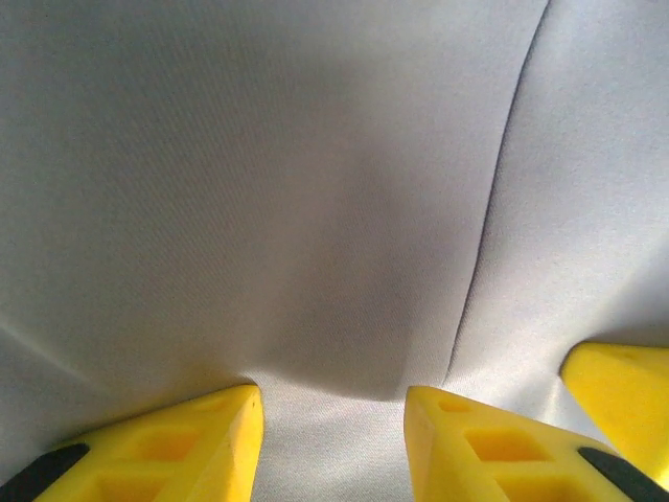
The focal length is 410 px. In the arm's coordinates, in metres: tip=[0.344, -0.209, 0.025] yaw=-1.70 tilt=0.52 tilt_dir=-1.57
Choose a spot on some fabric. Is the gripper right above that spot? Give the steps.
Fabric: pixel (247, 185)
Where the gripper would land: (319, 390)
Offset right in the picture ≈ -0.015 m
Offset up in the picture ≈ 0.052 m
Picture right, in the arm's axes = (cos(yaw), sin(yaw)) = (cos(-1.70), sin(-1.70)) = (-0.129, -0.992)
Picture up, in the arm's axes = (-sin(yaw), cos(yaw)) = (0.992, -0.129)
Move = offset right × picture right + offset up × picture up = -0.015 × (-0.129, -0.992) + 0.052 × (0.992, -0.129) = (0.054, 0.008) m
Goal = tip + move = (0.344, -0.209) + (0.054, 0.008) = (0.398, -0.201) m
Distance to move = √(0.054² + 0.008²) = 0.055 m
Lined up (within 0.02 m)? 0.055 ≥ 0.02, so no
